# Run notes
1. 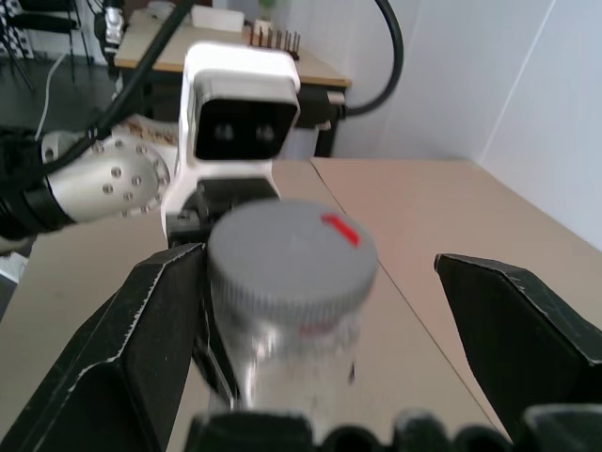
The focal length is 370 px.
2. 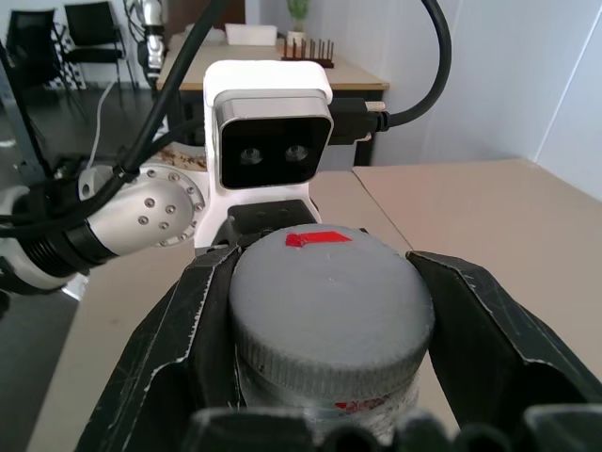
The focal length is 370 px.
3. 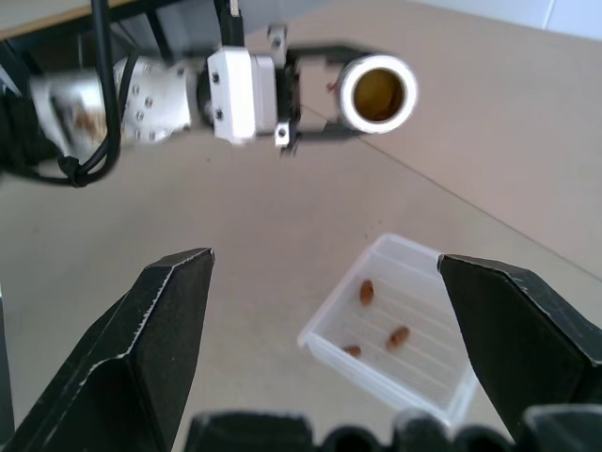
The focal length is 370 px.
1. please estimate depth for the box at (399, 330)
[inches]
10.5
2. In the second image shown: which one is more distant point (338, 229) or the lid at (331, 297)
point (338, 229)
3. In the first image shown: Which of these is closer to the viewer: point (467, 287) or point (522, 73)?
point (467, 287)
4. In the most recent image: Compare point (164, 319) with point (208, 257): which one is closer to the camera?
point (164, 319)
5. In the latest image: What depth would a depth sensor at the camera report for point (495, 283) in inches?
3.1
